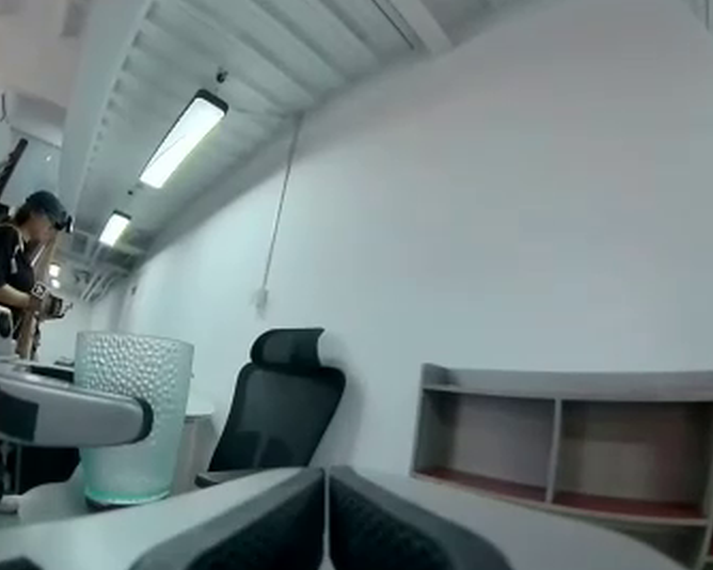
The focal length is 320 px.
Looking at this photo, what's the depth of pixel (238, 351)? Answer in a sentence. Answer: Looking through the camera, pixel (238, 351) is about 1.58 metres away.
How far is pixel (598, 468) from me, looking through this camera? Answer in a sentence. Answer: The distance between the lens and pixel (598, 468) is 0.55 metres.
Depth of pixel (201, 244) from the viewer? Answer in a sentence. Answer: Pixel (201, 244) is at a depth of 2.46 metres.
Distance from camera to pixel (430, 37): does it exceed 0.8 metres? Answer: Yes.
Pixel (598, 468) from pixel (201, 244), distance? Answer in a sentence. Answer: In the real scene, pixel (598, 468) and pixel (201, 244) are separated by 2.71 metres, point to point.
From the camera's point of view, which is nearer: pixel (378, 299) or pixel (210, 18)? Answer in a sentence. Answer: Between pixel (378, 299) and pixel (210, 18), the lens is nearest to pixel (378, 299).
